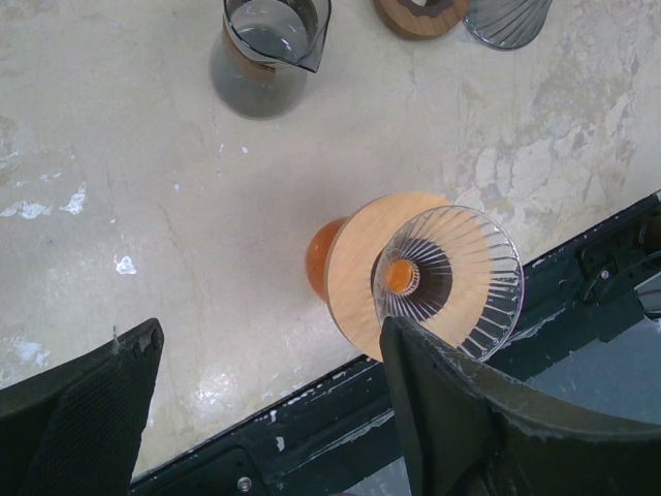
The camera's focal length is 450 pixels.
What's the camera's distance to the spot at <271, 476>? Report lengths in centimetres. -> Roughly 42.0 cm from the viewpoint.
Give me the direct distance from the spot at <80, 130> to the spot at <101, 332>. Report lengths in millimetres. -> roughly 179 mm
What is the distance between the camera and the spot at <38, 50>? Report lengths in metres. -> Approximately 0.364 m.
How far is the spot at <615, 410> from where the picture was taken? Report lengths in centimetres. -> 52.5 cm or so.
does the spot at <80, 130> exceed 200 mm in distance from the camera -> Yes.
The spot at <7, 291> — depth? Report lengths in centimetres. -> The camera is 36.3 cm from the spot at <7, 291>.
